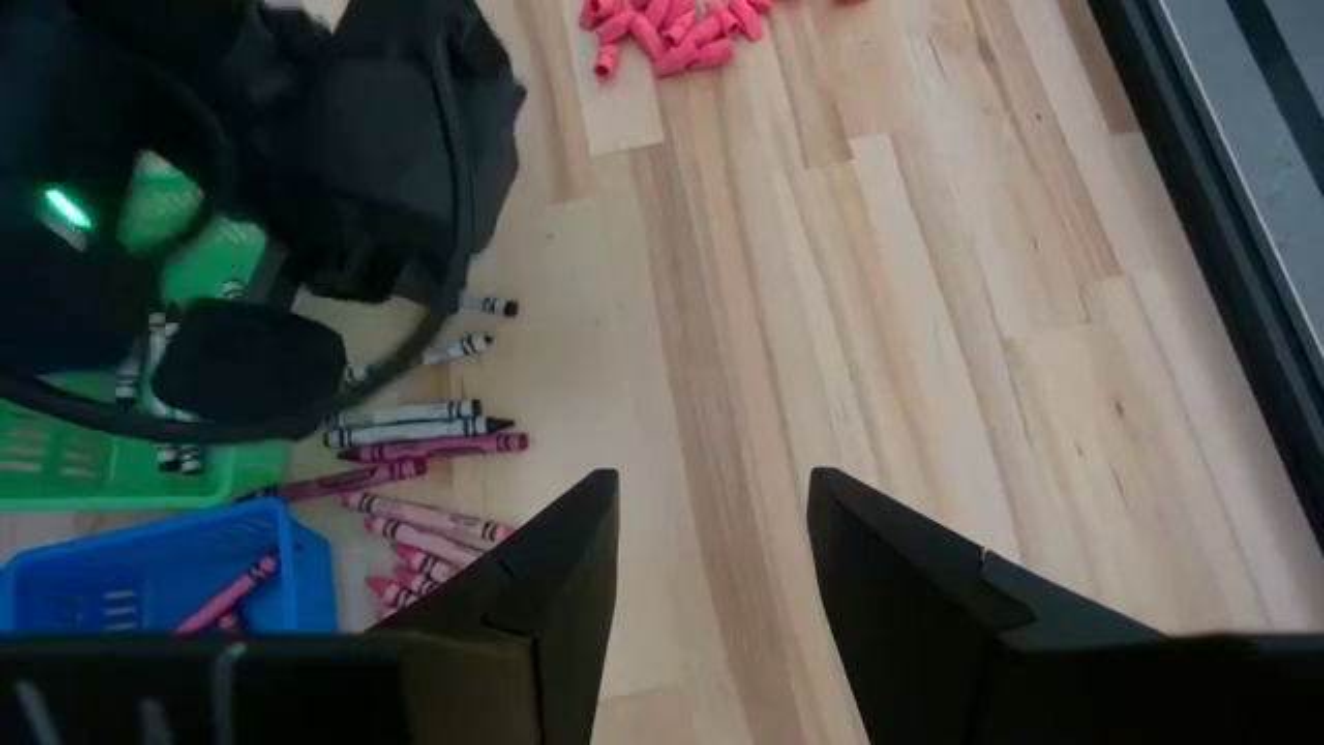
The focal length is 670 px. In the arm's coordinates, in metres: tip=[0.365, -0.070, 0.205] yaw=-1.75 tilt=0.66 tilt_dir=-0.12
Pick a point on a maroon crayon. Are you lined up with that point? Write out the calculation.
Maroon crayon: at (512, 441)
Spot straight below the gripper: (699, 552)
Gap right in the image ≈ -0.088 m
Gap up in the image ≈ 0.050 m
Image right, in the arm's axes = (cos(yaw), sin(yaw)) = (cos(-1.75), sin(-1.75)) = (-0.178, -0.984)
Image up, in the arm's axes = (-sin(yaw), cos(yaw)) = (0.984, -0.178)
Move = gap right × image right + gap up × image up = -0.088 × (-0.178, -0.984) + 0.050 × (0.984, -0.178) = (0.065, 0.078) m
Goal = tip + move = (0.365, -0.070) + (0.065, 0.078) = (0.430, 0.008) m
Distance to move = √(0.065² + 0.078²) = 0.102 m
Lined up (within 0.02 m)? 0.102 ≥ 0.02, so no
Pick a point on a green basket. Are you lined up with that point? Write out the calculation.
Green basket: at (71, 466)
Spot straight below the gripper: (699, 552)
Gap right in the image ≈ -0.291 m
Gap up in the image ≈ 0.036 m
Image right, in the arm's axes = (cos(yaw), sin(yaw)) = (cos(-1.75), sin(-1.75)) = (-0.178, -0.984)
Image up, in the arm's axes = (-sin(yaw), cos(yaw)) = (0.984, -0.178)
Move = gap right × image right + gap up × image up = -0.291 × (-0.178, -0.984) + 0.036 × (0.984, -0.178) = (0.087, 0.280) m
Goal = tip + move = (0.365, -0.070) + (0.087, 0.280) = (0.452, 0.210) m
Distance to move = √(0.087² + 0.280²) = 0.293 m
Lined up (within 0.02 m)? 0.293 ≥ 0.02, so no
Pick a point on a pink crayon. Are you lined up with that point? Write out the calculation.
Pink crayon: at (452, 551)
Spot straight below the gripper: (699, 552)
Gap right in the image ≈ -0.113 m
Gap up in the image ≈ 0.000 m
Image right, in the arm's axes = (cos(yaw), sin(yaw)) = (cos(-1.75), sin(-1.75)) = (-0.178, -0.984)
Image up, in the arm's axes = (-sin(yaw), cos(yaw)) = (0.984, -0.178)
Move = gap right × image right + gap up × image up = -0.113 × (-0.178, -0.984) + 0.000 × (0.984, -0.178) = (0.020, 0.111) m
Goal = tip + move = (0.365, -0.070) + (0.020, 0.111) = (0.385, 0.041) m
Distance to move = √(0.020² + 0.111²) = 0.113 m
Lined up (within 0.02 m)? 0.113 ≥ 0.02, so no
